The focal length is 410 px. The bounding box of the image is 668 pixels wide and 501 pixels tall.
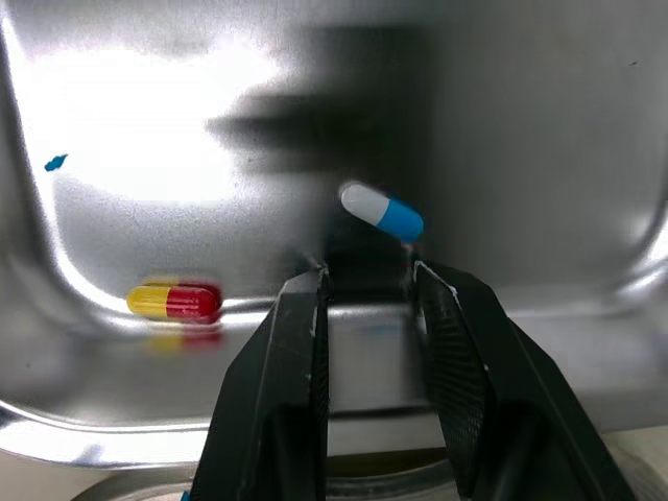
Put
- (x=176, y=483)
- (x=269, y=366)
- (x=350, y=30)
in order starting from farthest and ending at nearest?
(x=176, y=483) > (x=350, y=30) > (x=269, y=366)

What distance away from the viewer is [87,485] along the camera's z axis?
0.354 ft

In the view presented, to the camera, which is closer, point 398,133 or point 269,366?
point 269,366

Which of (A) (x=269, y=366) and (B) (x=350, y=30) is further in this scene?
(B) (x=350, y=30)

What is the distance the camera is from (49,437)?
8.5 cm

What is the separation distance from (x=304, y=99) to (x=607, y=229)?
0.271 ft

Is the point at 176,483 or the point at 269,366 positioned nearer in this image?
the point at 269,366

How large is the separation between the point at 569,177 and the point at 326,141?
2.35 inches

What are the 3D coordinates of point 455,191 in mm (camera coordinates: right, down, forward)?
(29, -14, 96)

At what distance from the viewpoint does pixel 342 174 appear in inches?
3.70

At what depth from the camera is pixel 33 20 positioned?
8.2 cm

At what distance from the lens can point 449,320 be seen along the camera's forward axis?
77 mm

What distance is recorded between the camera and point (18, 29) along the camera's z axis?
0.270 feet

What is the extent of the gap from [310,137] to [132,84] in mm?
40

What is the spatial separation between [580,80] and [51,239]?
0.128 metres

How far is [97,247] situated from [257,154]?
1.75 inches

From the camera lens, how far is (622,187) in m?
0.100

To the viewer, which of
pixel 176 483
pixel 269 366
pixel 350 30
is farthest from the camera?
pixel 176 483

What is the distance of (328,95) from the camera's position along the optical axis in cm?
8.9

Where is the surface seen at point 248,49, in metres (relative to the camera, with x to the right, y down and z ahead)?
(-0.018, -0.043, 0.086)

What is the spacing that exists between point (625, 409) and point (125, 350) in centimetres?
11.8

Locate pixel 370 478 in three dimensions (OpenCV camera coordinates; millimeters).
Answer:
(8, 51, 91)

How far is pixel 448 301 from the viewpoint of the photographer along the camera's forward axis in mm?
79
